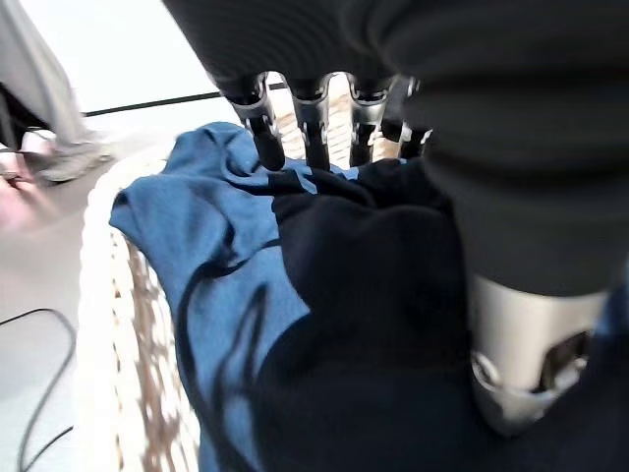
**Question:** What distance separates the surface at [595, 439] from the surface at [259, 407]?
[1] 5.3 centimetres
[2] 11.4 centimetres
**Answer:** 2

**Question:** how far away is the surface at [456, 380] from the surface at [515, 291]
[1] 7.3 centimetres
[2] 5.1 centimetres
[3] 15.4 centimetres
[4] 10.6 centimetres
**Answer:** 2

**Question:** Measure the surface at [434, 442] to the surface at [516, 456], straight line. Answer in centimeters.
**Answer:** 2.7 centimetres

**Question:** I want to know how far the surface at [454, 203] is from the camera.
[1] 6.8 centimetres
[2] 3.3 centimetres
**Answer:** 1

